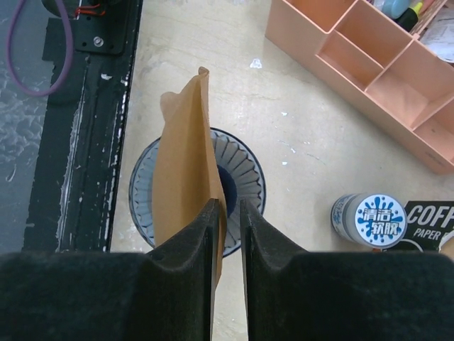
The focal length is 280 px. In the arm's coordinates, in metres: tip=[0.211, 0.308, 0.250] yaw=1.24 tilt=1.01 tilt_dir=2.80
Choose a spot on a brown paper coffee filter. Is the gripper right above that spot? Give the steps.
Brown paper coffee filter: at (186, 180)
Where the gripper would land: (229, 205)
Gap right in the image ≈ -0.024 m
Gap up in the image ≈ 0.013 m
Image right, in the arm's axes = (cos(yaw), sin(yaw)) = (cos(1.24), sin(1.24)) = (0.325, 0.946)
Image up, in the arm's axes = (-sin(yaw), cos(yaw)) = (-0.946, 0.325)
Move = gap right × image right + gap up × image up = -0.024 × (0.325, 0.946) + 0.013 × (-0.946, 0.325) = (-0.020, -0.018) m
New position = tip + move = (0.211, 0.308) + (-0.020, -0.018) = (0.191, 0.290) m
Length of the move = √((-0.020)² + (-0.018)²) = 0.027 m
Lined up (within 0.02 m)? 0.027 ≥ 0.02, so no
